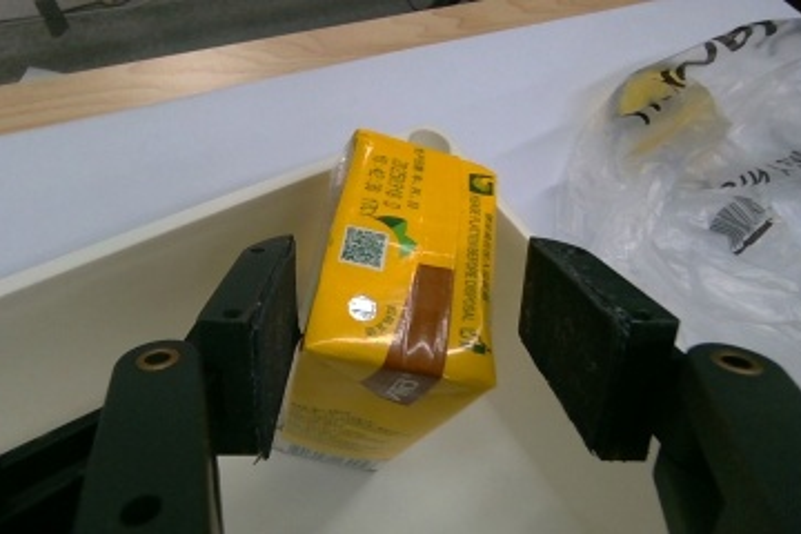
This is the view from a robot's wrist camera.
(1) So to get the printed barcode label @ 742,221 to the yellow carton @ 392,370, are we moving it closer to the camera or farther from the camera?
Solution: Closer
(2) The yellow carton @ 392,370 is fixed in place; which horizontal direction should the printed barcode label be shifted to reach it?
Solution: Left
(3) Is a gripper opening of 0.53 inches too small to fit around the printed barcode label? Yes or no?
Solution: Yes
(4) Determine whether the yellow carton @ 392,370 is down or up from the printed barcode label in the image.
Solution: Down
